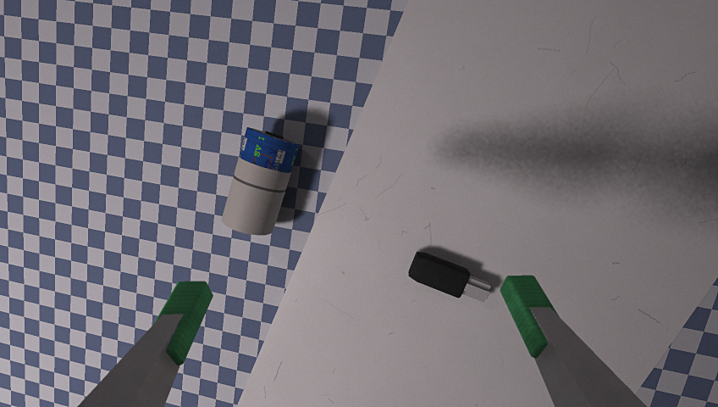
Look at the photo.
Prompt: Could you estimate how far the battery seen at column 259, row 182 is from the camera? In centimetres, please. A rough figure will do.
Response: Roughly 17 centimeters from the viewpoint.

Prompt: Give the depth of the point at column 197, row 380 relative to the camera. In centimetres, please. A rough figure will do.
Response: 23 centimeters from the camera.

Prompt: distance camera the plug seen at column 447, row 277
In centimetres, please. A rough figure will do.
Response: 18 centimeters, roughly.

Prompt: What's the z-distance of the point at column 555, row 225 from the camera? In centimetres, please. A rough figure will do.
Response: The camera is 18 centimeters from the point at column 555, row 225.

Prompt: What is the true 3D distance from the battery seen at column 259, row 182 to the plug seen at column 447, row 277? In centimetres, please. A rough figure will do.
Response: That's roughly 13 centimeters.

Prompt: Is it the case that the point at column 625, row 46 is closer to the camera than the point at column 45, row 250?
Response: yes

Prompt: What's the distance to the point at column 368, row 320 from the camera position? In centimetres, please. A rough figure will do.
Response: Depth: 21 centimeters.

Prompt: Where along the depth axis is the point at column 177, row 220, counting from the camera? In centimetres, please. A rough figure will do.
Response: About 22 centimeters.

